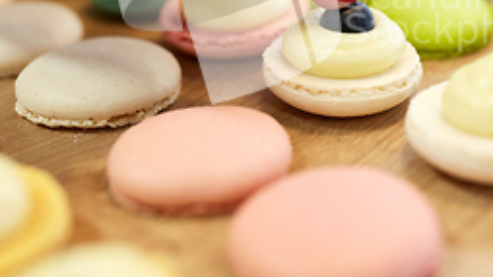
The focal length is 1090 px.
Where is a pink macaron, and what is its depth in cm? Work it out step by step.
Position in the image: (197, 159)
Edges: (107, 177), (290, 142)
Size in pixels = √((290 − 107)² + (177 − 142)²) = 186 px
Physical size ≈ 4.3 cm
Depth = focal length × physical size / size in pixels = 1090 × 4.3 / 186 = 25.2 cm
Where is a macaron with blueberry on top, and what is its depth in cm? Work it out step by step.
Position in the image: (342, 62)
Edges: (262, 64), (418, 62)
Size in pixels = √((418 − 262)² + (64 − 62)²) = 156 px
Physical size ≈ 4.1 cm
Depth = focal length × physical size / size in pixels = 1090 × 4.1 / 156 = 28.6 cm
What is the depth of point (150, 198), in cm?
24.6
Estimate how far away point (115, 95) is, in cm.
28.3
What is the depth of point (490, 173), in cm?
25.0
